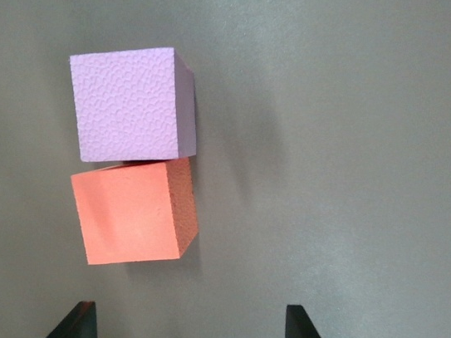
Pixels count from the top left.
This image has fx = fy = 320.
1. Camera view: the red block located at 136,208 left or right of the gripper?
(A) left
(B) right
(A) left
2. how far is the pink block located at 134,95 off the gripper centerline, left or right?
(A) left by 33 mm
(B) right by 33 mm
(A) left by 33 mm
3. The red block located at 136,208: still ahead of the fingertips after they advance 50 mm in the direction they face?
(A) Yes
(B) No
(B) No
